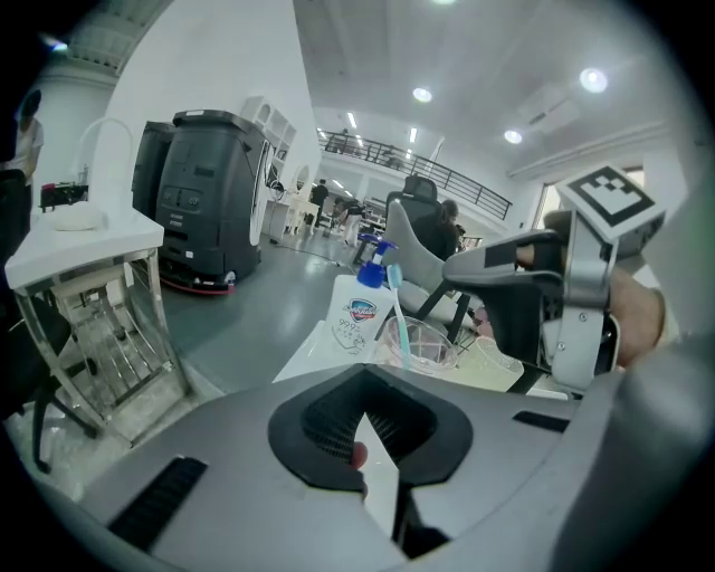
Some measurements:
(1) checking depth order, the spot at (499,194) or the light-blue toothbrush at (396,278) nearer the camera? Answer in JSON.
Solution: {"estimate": "light-blue toothbrush at (396,278)"}
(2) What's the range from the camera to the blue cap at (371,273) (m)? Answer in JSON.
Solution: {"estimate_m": 0.19}
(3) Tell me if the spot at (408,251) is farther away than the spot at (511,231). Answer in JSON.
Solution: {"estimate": false}
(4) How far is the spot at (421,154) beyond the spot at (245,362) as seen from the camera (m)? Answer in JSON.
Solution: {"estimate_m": 4.00}
